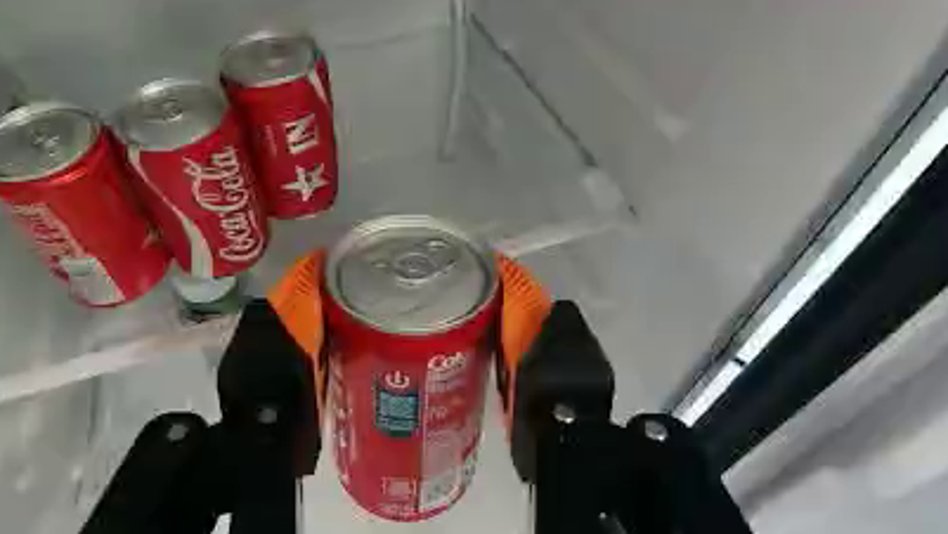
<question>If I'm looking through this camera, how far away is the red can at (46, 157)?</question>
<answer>~246mm</answer>
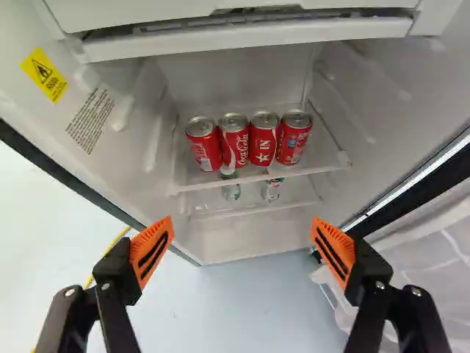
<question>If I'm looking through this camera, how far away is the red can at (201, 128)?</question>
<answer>~305mm</answer>
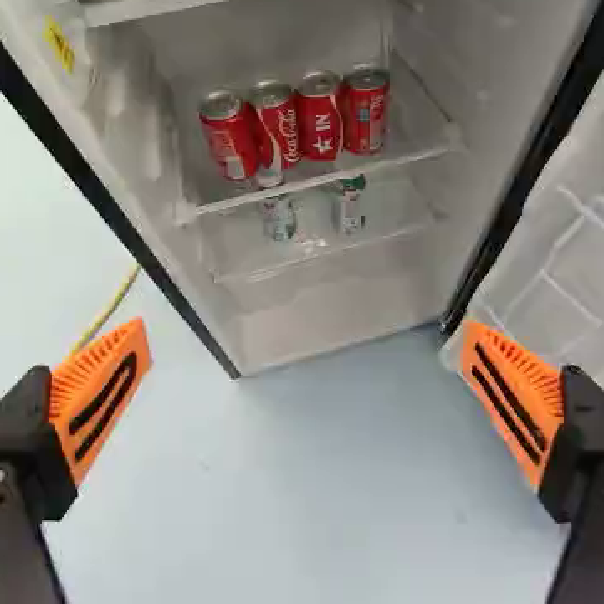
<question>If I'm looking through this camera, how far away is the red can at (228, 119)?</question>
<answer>~452mm</answer>
